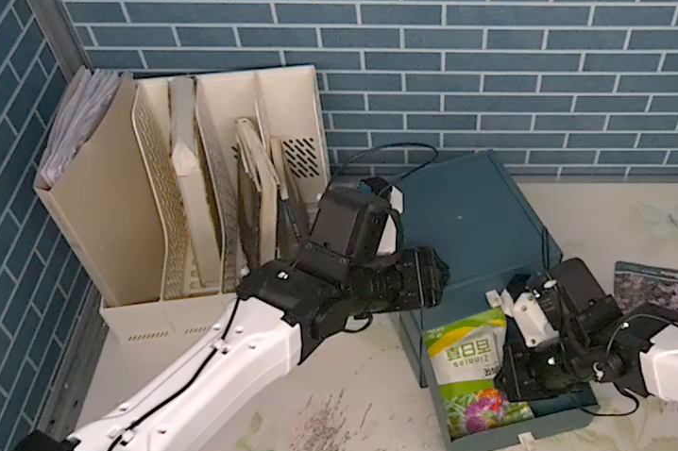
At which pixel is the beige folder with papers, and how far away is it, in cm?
(96, 167), 84.7 cm
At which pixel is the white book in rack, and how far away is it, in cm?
(187, 155), 88.9 cm
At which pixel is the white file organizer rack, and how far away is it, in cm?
(247, 169), 95.9 cm
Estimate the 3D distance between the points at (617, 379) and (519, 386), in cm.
15.3
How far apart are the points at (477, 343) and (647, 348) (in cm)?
31.5
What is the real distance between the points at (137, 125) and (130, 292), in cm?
23.0
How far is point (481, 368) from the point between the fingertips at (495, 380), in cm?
2.4
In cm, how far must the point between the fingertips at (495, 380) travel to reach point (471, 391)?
3.4
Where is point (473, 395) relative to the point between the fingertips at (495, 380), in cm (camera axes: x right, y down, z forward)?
-2.8, 1.8, -0.6
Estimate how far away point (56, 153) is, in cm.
83.7
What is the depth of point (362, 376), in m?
0.996
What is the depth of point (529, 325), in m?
0.822
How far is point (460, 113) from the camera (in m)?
1.162
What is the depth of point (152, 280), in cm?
98.9
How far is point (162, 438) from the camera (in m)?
0.465
